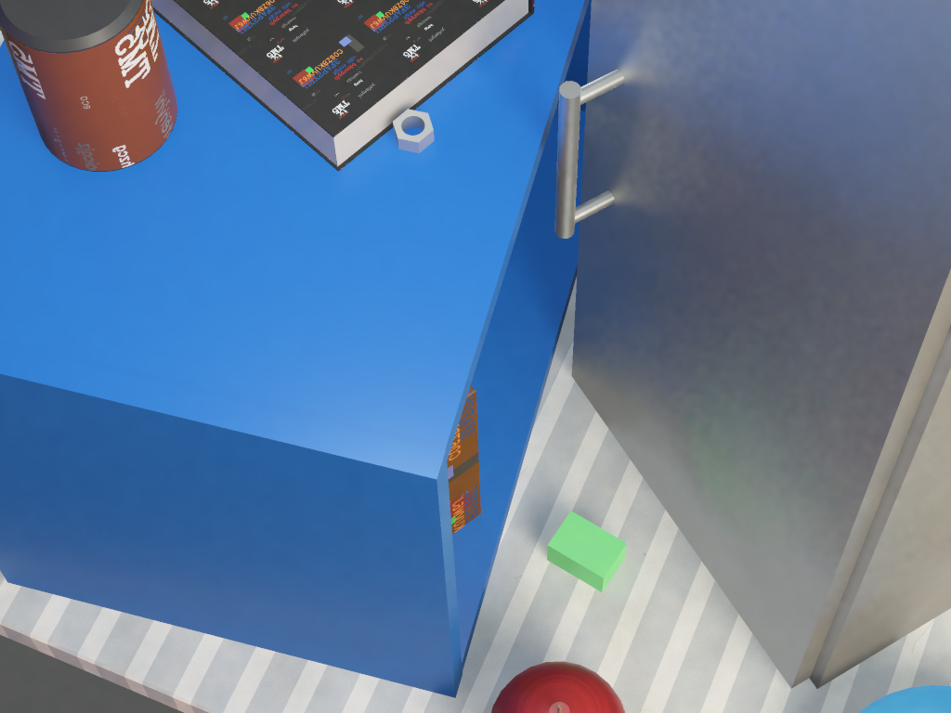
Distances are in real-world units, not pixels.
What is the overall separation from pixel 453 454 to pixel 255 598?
14.5 centimetres

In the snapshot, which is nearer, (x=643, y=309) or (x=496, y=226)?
(x=496, y=226)

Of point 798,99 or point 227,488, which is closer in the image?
point 798,99

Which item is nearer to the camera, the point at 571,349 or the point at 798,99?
the point at 798,99

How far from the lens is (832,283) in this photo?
875 mm

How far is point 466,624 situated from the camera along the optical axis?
4.024 ft

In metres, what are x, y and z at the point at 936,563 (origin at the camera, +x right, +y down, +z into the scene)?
(0.265, 0.119, 1.122)

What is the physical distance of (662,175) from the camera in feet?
3.274

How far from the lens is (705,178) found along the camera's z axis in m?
0.949

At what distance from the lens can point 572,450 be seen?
1300 millimetres

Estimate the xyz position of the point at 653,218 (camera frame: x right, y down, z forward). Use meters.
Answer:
(0.095, -0.073, 1.039)

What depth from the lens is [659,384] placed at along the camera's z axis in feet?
3.816

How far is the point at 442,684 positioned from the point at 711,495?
20.3 cm

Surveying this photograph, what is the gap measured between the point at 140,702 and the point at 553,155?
0.788 meters

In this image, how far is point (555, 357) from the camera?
52.52 inches

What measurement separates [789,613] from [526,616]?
18.1 cm

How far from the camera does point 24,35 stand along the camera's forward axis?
36.59 inches
